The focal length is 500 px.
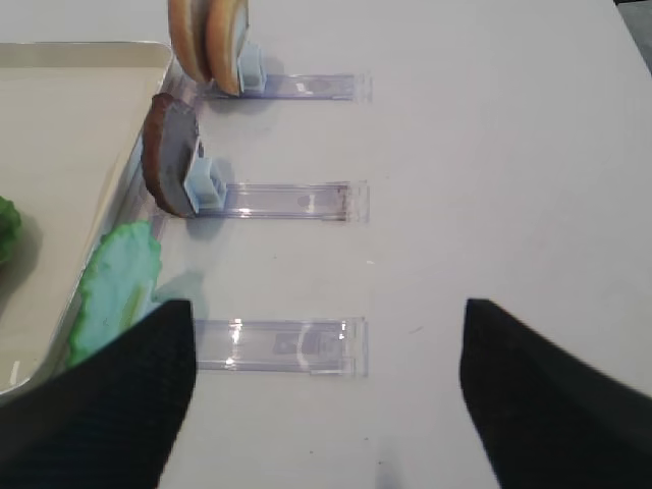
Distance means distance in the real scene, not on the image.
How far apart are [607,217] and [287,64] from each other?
0.336 metres

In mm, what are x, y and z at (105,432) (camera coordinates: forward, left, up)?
(77, 34, -31)

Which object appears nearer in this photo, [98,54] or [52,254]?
[52,254]

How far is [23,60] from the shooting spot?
542 millimetres

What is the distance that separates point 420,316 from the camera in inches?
13.61

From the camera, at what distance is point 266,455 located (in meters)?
0.296

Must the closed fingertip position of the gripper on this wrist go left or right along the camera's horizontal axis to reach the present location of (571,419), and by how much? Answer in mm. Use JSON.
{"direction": "right", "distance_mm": 35}

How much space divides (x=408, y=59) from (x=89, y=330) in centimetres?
40.7

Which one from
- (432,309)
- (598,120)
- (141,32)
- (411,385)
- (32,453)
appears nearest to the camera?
(32,453)

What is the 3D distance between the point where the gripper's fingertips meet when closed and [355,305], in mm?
233

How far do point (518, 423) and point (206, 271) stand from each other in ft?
1.025

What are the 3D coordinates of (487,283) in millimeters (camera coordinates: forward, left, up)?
(358, -114, -39)

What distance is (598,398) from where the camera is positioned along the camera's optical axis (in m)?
0.075

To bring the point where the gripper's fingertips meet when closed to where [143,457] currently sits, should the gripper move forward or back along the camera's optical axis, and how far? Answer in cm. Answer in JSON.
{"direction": "back", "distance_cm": 3.0}

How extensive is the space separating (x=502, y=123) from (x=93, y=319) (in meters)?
0.371

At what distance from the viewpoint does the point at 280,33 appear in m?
0.563

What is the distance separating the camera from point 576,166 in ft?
1.378

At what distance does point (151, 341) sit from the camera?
0.312ft

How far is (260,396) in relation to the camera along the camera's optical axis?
31.7 centimetres

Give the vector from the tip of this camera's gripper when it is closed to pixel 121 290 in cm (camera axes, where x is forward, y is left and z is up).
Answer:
(16.2, 11.8, -1.0)

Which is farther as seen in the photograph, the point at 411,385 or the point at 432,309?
the point at 432,309

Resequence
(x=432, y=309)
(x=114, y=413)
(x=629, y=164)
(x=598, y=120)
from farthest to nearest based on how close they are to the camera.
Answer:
(x=598, y=120)
(x=629, y=164)
(x=432, y=309)
(x=114, y=413)

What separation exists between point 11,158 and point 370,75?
348 mm

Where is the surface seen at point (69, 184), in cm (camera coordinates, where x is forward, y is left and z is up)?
(43.3, 22.4, 3.8)

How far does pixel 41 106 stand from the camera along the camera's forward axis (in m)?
0.502

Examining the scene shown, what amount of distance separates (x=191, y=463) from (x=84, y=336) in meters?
0.105

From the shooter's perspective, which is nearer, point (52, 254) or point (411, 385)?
point (411, 385)
